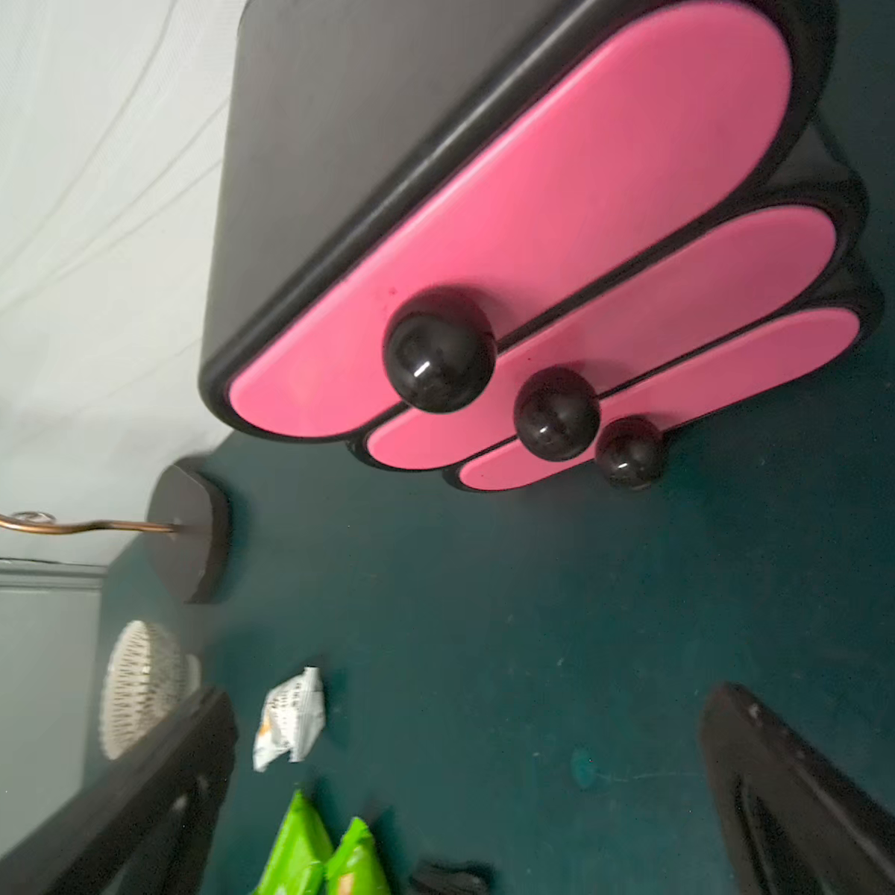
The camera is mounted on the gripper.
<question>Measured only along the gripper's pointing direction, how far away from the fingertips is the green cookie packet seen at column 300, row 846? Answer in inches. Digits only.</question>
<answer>4.6</answer>
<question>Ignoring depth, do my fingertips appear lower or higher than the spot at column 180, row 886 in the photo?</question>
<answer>higher</answer>
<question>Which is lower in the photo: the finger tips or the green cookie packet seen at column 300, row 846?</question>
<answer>the green cookie packet seen at column 300, row 846</answer>
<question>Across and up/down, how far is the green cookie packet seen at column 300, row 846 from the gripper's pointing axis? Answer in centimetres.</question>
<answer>10.2 left; 28.1 down</answer>
